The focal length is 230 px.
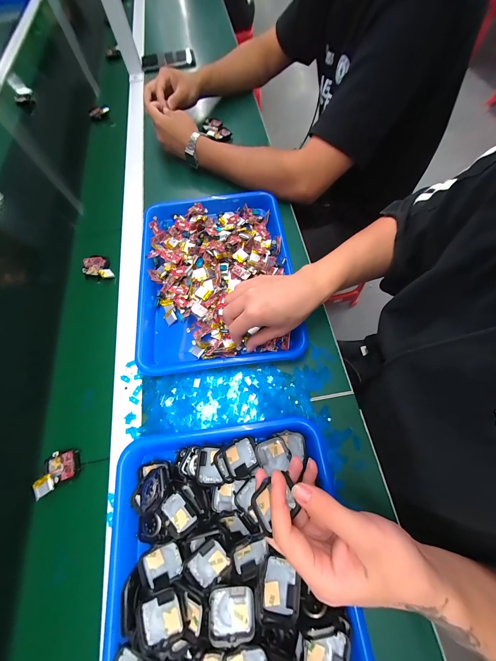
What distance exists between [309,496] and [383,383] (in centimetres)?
20.4

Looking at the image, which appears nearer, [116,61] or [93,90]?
[116,61]

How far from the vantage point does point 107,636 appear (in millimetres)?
228

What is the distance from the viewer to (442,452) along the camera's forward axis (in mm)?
255

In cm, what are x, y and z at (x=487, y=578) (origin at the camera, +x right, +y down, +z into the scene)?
(21.7, 22.5, 21.3)

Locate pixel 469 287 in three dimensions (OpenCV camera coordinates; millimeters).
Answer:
(211, -41, 224)

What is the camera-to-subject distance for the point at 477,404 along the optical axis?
22.1 cm

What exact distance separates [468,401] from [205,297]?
329 millimetres

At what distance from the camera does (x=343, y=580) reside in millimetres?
164

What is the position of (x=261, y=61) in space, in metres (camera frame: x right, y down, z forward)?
(0.035, -0.682, 0.597)

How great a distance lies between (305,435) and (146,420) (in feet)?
0.706

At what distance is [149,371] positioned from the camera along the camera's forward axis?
0.327 meters

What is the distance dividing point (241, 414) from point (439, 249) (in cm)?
30.5

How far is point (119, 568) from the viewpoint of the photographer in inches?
9.82

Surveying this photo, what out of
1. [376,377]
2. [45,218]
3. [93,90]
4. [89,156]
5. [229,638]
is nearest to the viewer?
[229,638]

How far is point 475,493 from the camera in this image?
0.221 meters

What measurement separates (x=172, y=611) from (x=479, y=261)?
0.436 metres

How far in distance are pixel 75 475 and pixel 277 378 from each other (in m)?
0.293

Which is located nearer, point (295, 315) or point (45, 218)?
point (295, 315)

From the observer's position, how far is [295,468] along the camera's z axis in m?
0.225

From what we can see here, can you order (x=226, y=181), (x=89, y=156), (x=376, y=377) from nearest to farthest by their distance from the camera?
(x=376, y=377), (x=226, y=181), (x=89, y=156)

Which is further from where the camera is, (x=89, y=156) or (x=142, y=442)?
(x=89, y=156)

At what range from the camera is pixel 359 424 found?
316 millimetres
